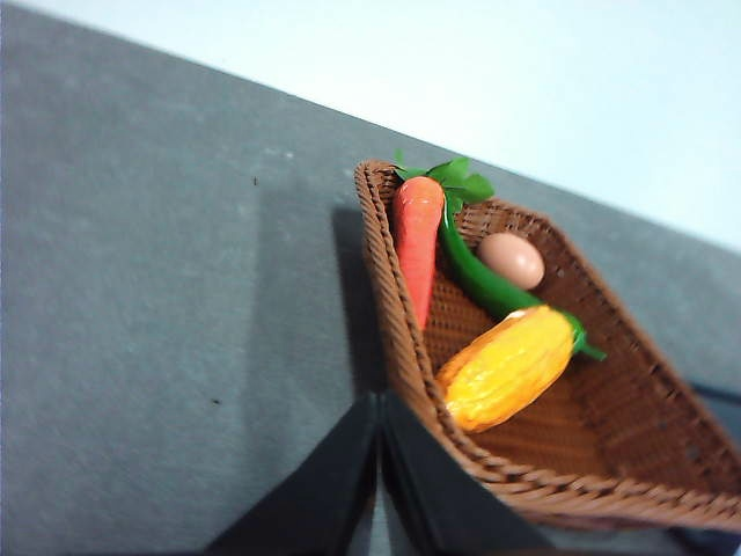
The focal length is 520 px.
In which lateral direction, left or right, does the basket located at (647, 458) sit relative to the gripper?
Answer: Right
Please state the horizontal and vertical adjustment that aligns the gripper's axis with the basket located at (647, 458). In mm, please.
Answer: Right 155 millimetres / down 135 millimetres
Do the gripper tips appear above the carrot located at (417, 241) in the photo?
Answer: No
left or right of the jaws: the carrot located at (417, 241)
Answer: Right
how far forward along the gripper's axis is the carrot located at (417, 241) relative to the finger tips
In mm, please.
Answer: 250 millimetres
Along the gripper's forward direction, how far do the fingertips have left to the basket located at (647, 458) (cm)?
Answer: 14.7 centimetres
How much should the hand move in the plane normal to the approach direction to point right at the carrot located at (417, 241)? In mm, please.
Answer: Right 26 millimetres / down 34 millimetres
